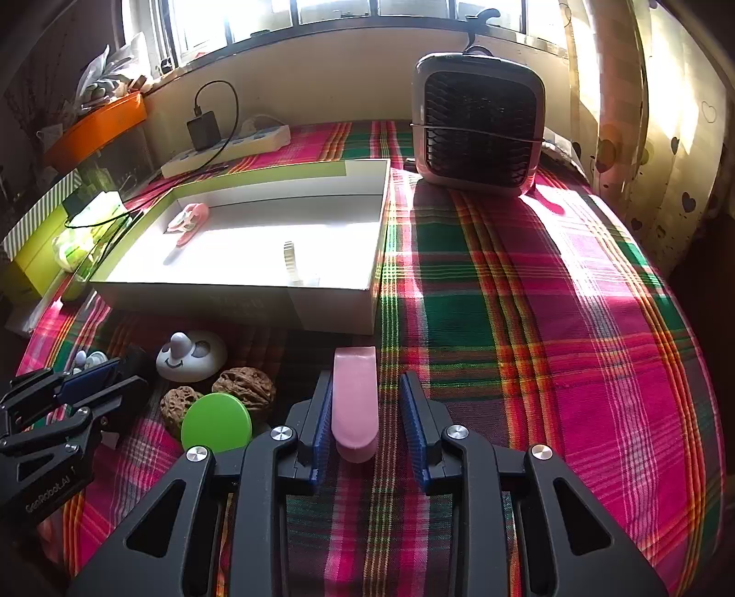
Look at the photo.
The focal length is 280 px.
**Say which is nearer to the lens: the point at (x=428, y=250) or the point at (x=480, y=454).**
the point at (x=480, y=454)

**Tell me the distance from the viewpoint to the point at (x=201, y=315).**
15.6 centimetres

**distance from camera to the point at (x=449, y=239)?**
19.7 centimetres

